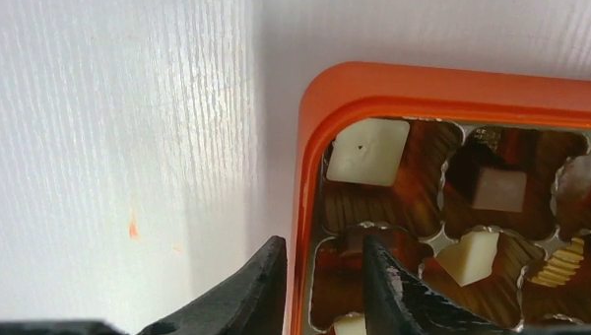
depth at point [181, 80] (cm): 16.7
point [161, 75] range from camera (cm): 16.6
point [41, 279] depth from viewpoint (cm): 20.3
